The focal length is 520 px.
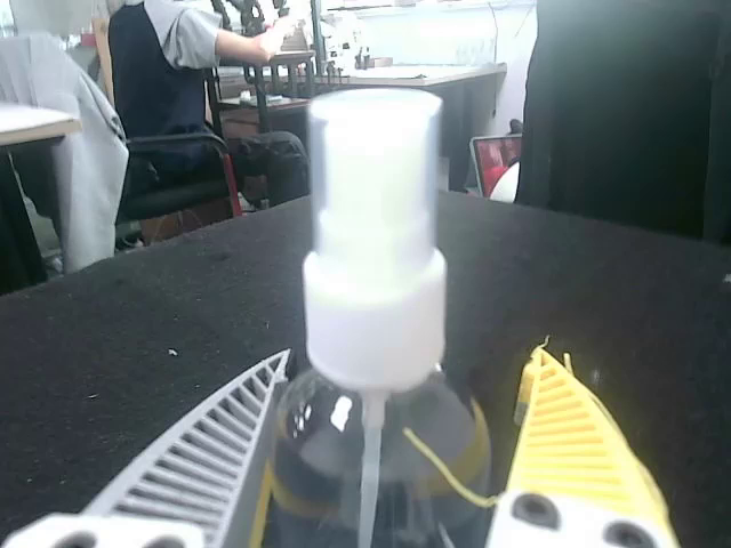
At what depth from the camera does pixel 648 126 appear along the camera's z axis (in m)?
0.52

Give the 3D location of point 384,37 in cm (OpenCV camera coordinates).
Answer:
(15.3, -109.3, 247.1)

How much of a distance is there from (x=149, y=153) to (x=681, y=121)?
1544 millimetres

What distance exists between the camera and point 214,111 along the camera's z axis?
5.957 feet

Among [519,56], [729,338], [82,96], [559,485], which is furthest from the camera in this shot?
[519,56]

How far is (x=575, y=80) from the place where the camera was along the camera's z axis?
56.4 centimetres

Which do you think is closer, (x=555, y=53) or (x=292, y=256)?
(x=292, y=256)

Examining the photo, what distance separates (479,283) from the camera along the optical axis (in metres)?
0.33

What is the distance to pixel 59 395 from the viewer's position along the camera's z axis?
24.3 centimetres

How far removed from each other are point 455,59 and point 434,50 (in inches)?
4.60

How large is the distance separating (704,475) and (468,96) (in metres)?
2.05

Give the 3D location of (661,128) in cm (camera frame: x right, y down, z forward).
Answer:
(30.1, -13.6, 50.8)

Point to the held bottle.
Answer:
[377, 458]

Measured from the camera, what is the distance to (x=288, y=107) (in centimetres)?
192.3

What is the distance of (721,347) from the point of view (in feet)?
0.87

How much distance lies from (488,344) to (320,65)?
1.97m

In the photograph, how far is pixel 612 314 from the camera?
0.973 ft
